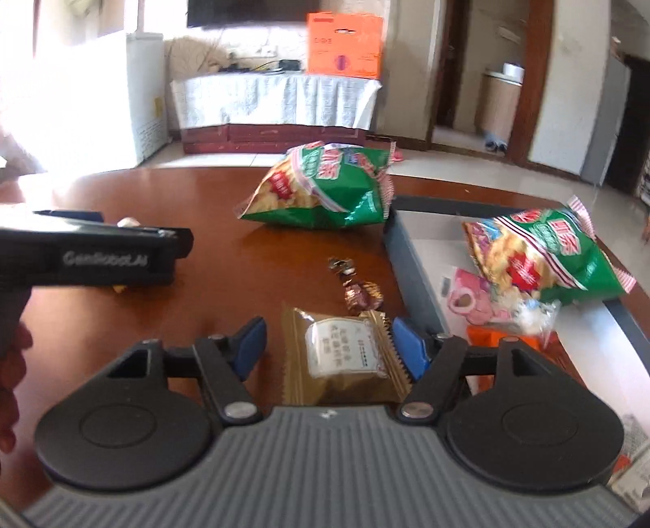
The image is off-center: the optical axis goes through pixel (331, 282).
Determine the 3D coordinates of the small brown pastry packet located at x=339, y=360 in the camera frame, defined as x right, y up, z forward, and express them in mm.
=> (4, -45, 117)
